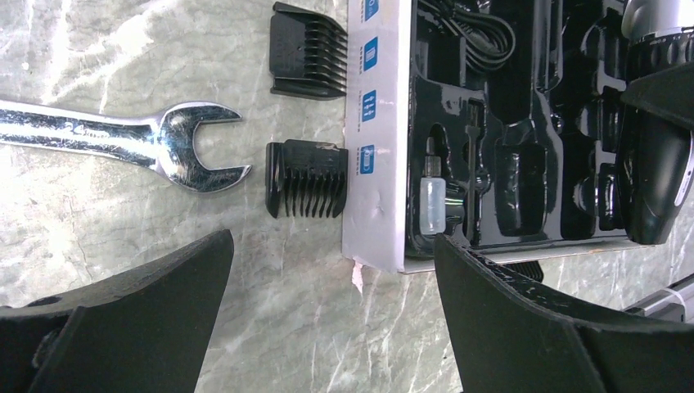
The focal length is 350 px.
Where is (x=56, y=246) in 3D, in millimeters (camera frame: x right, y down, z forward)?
(-133, 22, 160)

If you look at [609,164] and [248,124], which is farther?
[609,164]

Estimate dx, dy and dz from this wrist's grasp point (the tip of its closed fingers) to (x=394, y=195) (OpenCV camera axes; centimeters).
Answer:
(3.0, -1.9, 2.5)

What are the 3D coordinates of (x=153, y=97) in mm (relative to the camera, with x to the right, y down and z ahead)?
(-97, -51, 176)

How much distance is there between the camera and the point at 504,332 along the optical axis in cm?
8.3

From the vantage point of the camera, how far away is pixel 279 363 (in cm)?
21.1

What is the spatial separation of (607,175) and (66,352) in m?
0.33

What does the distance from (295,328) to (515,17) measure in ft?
0.83

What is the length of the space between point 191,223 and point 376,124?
0.11 meters

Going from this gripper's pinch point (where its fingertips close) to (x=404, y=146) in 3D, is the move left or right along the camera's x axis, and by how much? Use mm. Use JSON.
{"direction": "right", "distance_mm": 35}

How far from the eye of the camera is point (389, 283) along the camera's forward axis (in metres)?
0.25

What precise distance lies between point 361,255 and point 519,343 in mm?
127

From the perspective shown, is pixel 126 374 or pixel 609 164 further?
pixel 609 164

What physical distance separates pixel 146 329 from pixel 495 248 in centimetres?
19.4

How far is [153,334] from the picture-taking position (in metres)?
0.09

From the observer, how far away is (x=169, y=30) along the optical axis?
7.05 inches

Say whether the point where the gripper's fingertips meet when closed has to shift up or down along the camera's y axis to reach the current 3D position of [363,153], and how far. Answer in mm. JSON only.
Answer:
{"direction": "up", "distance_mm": 43}

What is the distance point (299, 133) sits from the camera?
213 mm

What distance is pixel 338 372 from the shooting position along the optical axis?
0.23 m

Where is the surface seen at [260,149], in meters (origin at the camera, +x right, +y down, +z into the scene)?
(-0.049, -0.028, 0.203)

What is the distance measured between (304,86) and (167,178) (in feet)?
0.30

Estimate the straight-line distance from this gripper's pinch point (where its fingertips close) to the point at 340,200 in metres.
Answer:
0.07

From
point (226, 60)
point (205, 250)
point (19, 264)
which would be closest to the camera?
point (205, 250)

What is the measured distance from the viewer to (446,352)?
0.895 feet

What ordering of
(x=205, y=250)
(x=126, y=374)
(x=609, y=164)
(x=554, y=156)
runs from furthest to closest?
(x=609, y=164)
(x=554, y=156)
(x=205, y=250)
(x=126, y=374)

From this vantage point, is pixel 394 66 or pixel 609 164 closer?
pixel 394 66

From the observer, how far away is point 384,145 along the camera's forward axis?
0.18 meters
